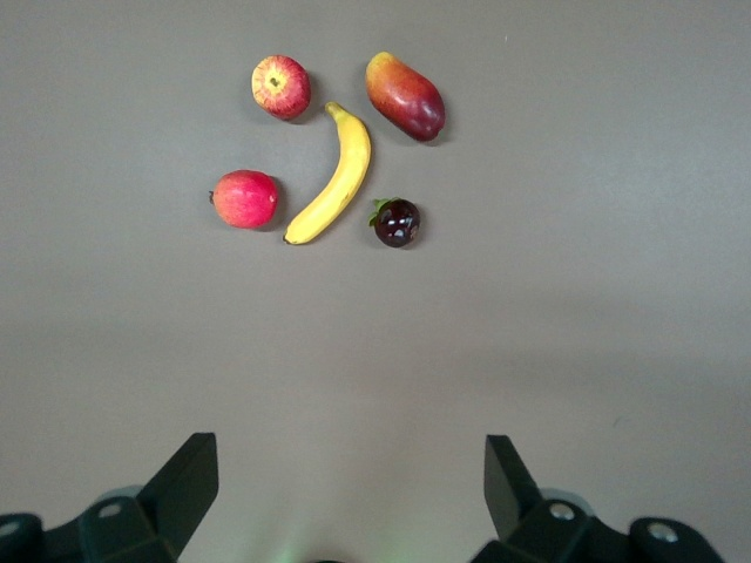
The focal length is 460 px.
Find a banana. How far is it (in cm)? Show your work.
Position in the image: (311, 222)
Opposite edges: (314, 237), (353, 115)
Span in pixels = √((353 - 314)² + (237 - 115)²) = 128 px
Actual span ≈ 16.3 cm
Distance from the camera = focal length × actual span / span in pixels = 460 × 16.3 / 128 = 58.6 cm
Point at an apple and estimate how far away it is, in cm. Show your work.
Position in the image: (279, 82)
Opposite edges: (261, 106), (302, 66)
Span in pixels = √((302 - 261)² + (106 - 66)²) = 57 px
Actual span ≈ 6.9 cm
Distance from the camera = focal length × actual span / span in pixels = 460 × 6.9 / 57 = 55.7 cm
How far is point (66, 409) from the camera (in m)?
0.70
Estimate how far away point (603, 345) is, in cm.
61.2
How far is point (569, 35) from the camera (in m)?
0.56
